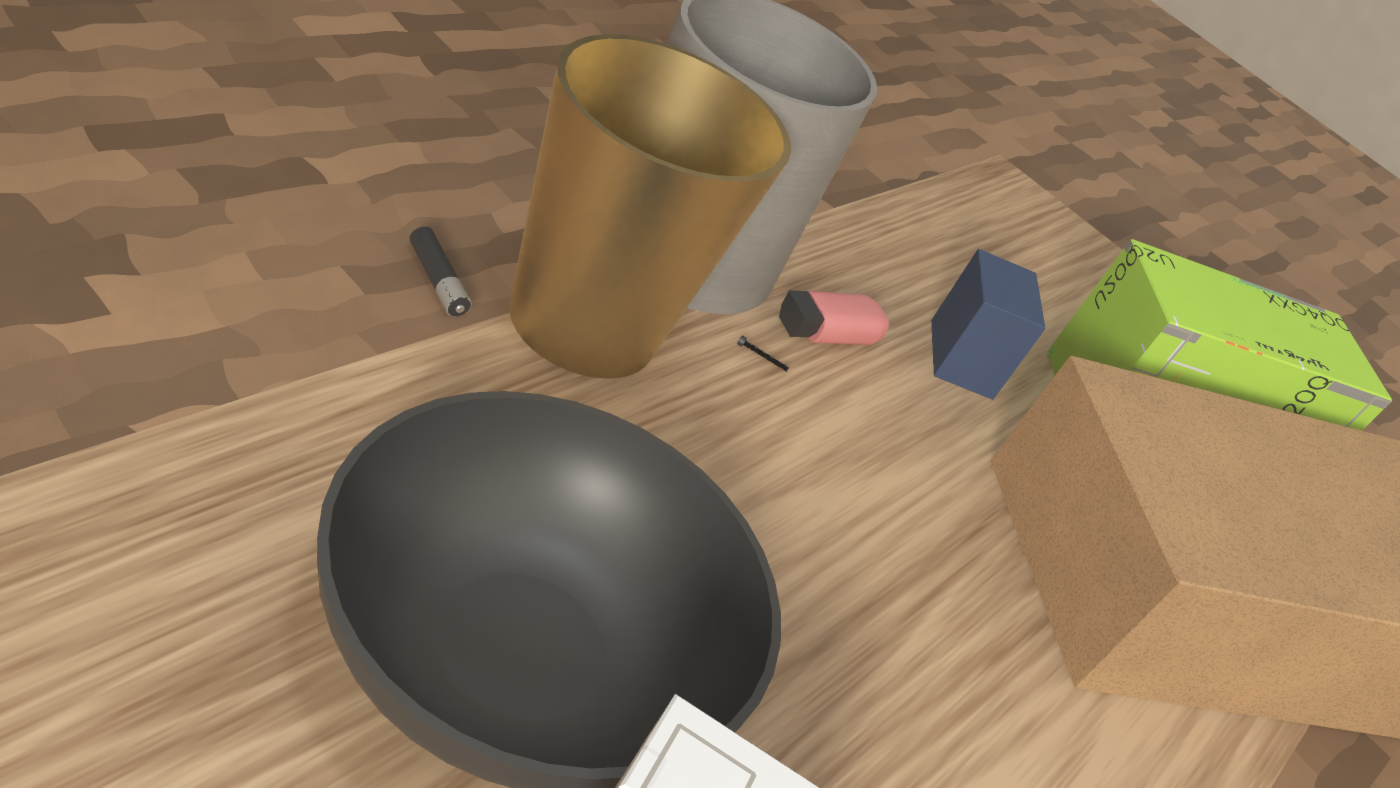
What's the depth of the bolt at <761, 353> in this frame? A rough figure will do.
It's about 552mm away.

depth from camera for the bowl at <540, 586>
A rough figure will do.
The camera is 410mm from the bowl at <540, 586>.

From where this photo was taken, how far away is the block at <986, 324>? A rough figure will do.
Depth: 575mm.

Which is nearer to us in this shot, point <1216, 662> or point <399, 520>?
I'd say point <399, 520>.

Report the depth value at the cup at <632, 206>. A rough figure will do.
Close to 436mm.

